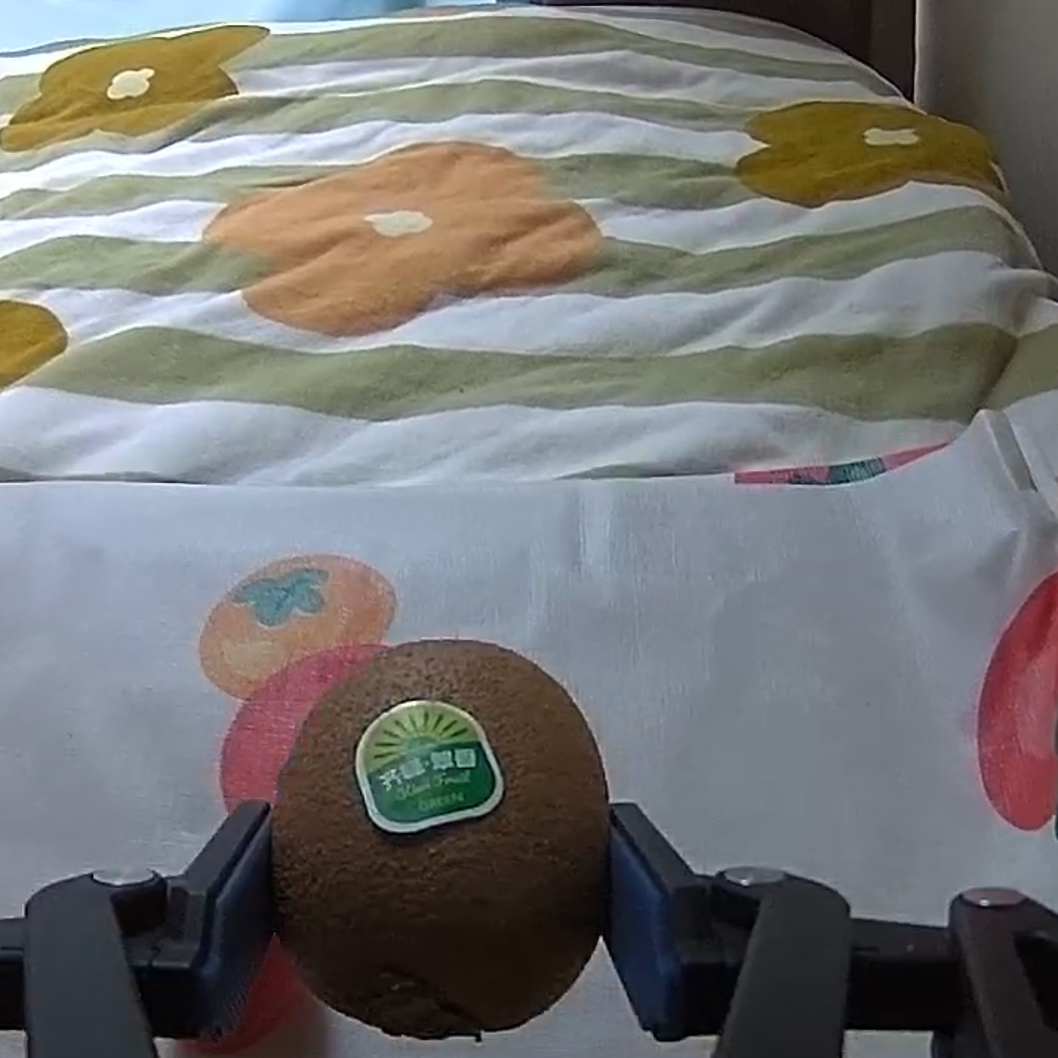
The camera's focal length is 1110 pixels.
Tell me how wide the kiwi is. Use cm. Roughly is fine. It may not be in the frame, in which case answer "absent". 4
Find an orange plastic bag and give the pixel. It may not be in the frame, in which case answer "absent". absent
